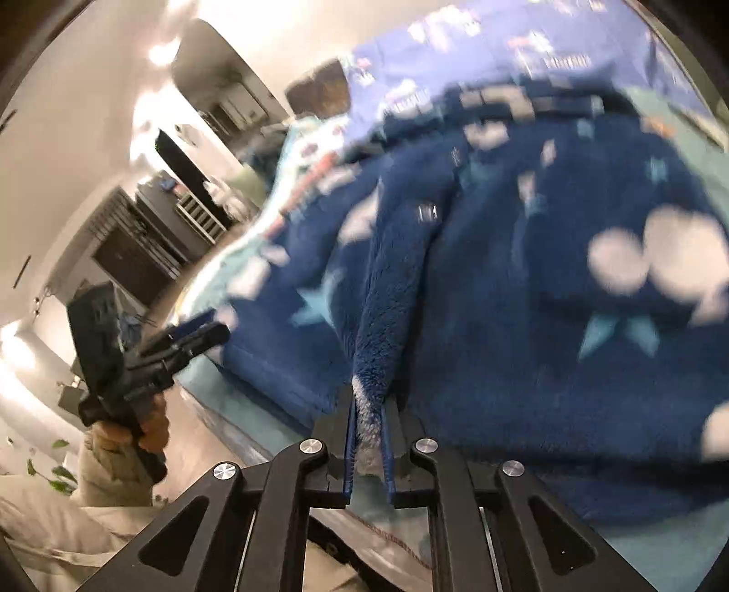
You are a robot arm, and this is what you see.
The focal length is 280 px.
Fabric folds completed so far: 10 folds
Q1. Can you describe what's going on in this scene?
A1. A black gripper is pinching a fold of dark blue fleece fabric with stars and pale spots, spread out on a bed-like surface. On the left, a person in beige clothing holds another dark handheld device. A brightly lit room stretches out behind them.

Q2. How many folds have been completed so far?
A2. So far, 10 folds have been completed.

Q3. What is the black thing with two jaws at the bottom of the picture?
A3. A gripper

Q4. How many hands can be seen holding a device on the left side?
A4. One hand

Q5. Of the navy fleece garment at (523, 296) and the spot at (250, 410), which sits deeper in the scene?
A5. the spot at (250, 410)

Q6. How far is the spot at (572, 290) to the navy fleece garment at (523, 296)?
A6. 25mm

